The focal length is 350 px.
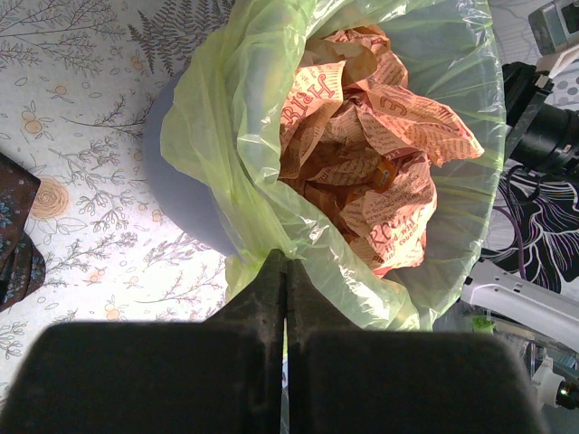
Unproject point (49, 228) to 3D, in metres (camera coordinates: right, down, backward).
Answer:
(-0.232, 0.005, -0.338)

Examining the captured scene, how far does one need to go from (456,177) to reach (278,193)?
0.728ft

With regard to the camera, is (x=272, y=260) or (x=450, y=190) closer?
(x=272, y=260)

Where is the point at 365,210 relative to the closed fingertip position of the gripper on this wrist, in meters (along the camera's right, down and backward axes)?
(0.044, -0.023, -0.042)

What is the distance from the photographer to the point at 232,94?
147 millimetres

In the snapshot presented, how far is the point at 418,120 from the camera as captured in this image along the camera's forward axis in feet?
0.69

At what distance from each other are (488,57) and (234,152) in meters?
0.23

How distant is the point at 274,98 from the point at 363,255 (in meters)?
0.09

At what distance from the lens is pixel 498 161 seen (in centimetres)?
28.8

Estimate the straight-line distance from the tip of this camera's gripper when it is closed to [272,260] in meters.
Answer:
0.02

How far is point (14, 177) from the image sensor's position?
0.30 meters

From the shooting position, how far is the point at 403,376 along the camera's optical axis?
0.106 ft

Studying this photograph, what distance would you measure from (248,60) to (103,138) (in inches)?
10.81

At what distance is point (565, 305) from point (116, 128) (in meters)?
0.73

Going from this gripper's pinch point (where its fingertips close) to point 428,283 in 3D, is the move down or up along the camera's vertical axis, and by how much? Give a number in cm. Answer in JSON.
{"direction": "down", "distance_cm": 3.3}

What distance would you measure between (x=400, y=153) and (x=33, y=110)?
32.5 cm

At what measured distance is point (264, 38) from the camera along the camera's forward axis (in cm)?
14.2

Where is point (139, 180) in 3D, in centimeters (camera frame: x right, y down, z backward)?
(-16.2, -4.7, -38.4)

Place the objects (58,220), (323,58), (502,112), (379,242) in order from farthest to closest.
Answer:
(58,220), (502,112), (323,58), (379,242)

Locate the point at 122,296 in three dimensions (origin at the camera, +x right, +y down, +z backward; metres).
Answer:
(-0.184, 0.081, -0.389)

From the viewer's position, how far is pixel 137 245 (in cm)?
39.1

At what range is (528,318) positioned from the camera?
59.2 cm

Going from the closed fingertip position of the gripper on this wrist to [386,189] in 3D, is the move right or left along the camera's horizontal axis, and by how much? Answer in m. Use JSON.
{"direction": "right", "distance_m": 0.056}

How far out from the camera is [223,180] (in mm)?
151

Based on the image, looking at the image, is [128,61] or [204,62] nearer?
[204,62]

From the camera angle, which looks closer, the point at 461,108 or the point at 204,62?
the point at 204,62

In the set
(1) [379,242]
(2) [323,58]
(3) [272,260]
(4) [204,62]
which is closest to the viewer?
(3) [272,260]
